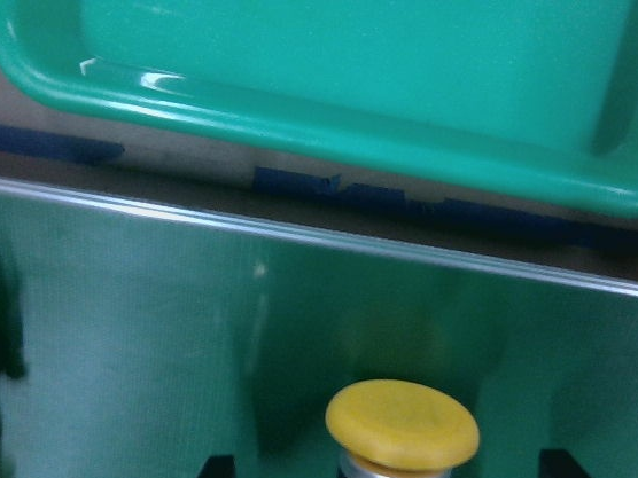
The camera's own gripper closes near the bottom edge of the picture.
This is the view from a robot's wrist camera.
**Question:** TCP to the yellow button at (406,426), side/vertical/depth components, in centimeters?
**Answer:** I'd say 0.4 centimeters to the right, 2.3 centimeters up and 2.3 centimeters back.

